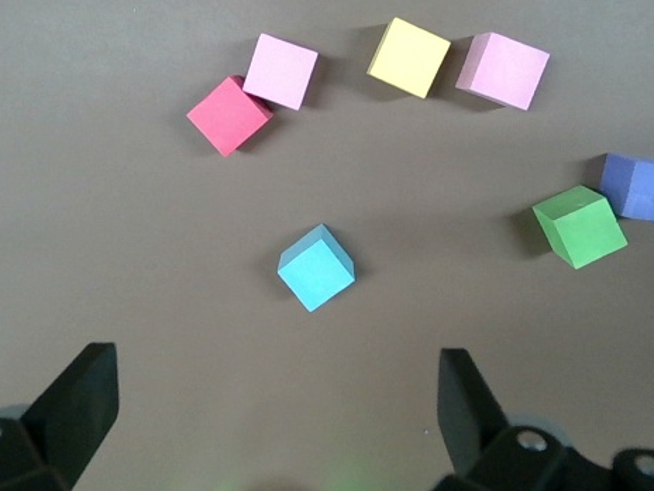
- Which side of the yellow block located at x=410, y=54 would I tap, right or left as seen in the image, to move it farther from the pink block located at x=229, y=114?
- left
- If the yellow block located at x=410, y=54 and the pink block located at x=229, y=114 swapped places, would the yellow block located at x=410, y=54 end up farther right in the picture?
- no
